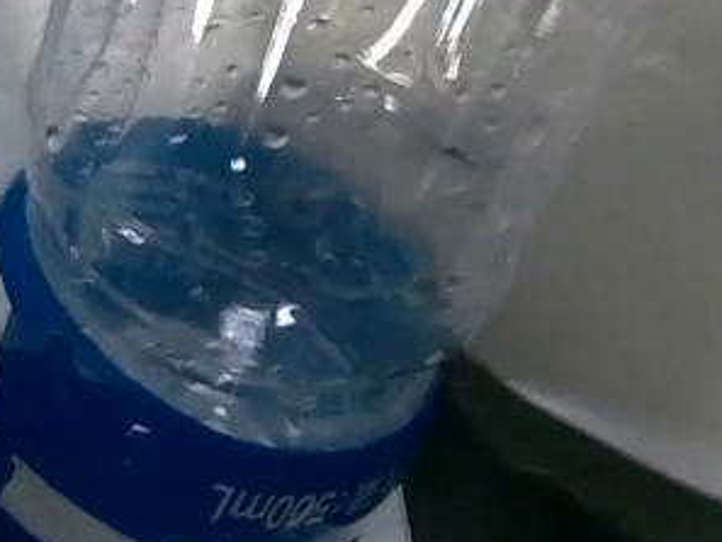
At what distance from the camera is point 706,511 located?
81 millimetres

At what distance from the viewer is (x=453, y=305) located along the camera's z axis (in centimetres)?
14.2

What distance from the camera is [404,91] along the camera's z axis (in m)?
0.128

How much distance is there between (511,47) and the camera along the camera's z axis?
0.419 feet

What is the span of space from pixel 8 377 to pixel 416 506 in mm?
57

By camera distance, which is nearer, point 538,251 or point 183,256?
point 183,256

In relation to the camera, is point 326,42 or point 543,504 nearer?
point 543,504

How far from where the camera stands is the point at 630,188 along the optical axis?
136 millimetres

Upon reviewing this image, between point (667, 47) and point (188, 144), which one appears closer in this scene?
point (188, 144)

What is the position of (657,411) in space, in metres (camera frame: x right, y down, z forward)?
(0.042, 0.020, 0.147)

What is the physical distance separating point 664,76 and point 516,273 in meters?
0.035

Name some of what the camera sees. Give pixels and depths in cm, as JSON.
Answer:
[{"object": "blue-labelled bottle", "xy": [224, 273], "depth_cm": 10.0}]

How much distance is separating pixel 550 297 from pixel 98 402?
0.075 metres

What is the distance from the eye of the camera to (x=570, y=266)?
14.3cm

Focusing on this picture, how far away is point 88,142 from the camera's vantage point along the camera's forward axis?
105 millimetres

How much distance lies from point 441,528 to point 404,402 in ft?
0.055

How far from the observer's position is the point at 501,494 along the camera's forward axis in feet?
0.300

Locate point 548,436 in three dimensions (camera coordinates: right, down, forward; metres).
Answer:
(0.018, 0.016, 0.100)
